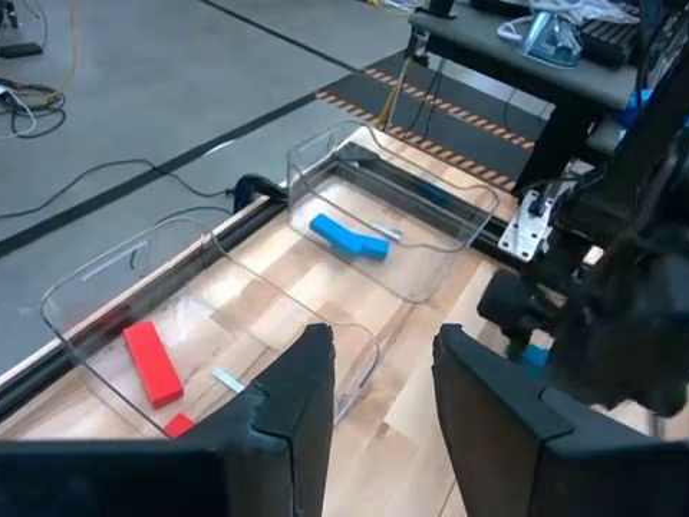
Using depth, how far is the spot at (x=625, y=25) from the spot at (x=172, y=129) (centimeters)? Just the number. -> 193.4
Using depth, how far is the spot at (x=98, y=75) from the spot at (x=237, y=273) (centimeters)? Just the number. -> 250.8
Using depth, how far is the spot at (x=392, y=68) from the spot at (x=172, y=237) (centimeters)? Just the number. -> 308.0
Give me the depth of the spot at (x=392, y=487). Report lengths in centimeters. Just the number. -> 42.2
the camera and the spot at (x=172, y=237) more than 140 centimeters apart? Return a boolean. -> false
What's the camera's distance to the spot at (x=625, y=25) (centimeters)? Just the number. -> 99.4
